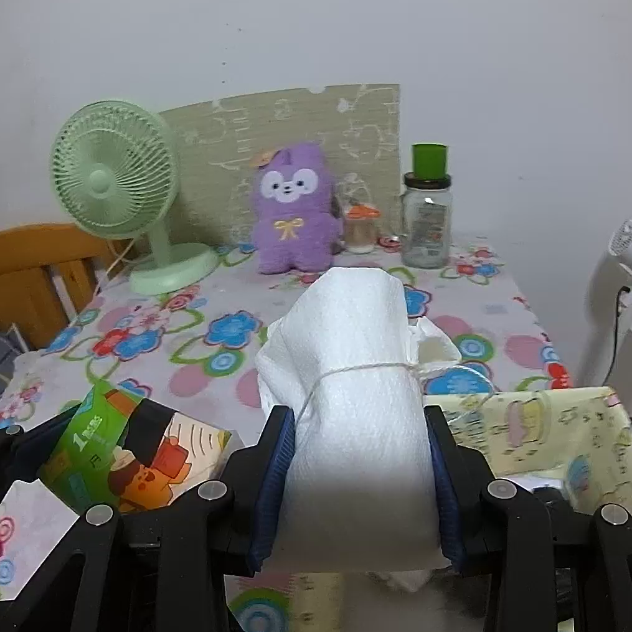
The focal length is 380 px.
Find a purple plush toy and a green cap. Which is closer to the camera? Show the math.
Purple plush toy: at (294, 212), depth: about 56.8 cm
Green cap: at (429, 161), depth: about 50.5 cm
Comparison: 50.5 < 56.8
Answer: green cap
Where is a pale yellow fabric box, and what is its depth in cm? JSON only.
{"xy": [576, 442], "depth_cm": 23.6}
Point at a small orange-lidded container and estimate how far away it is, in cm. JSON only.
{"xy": [361, 227], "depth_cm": 62.0}
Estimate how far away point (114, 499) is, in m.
0.098
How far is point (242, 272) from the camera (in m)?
0.614
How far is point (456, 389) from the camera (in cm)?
36.8
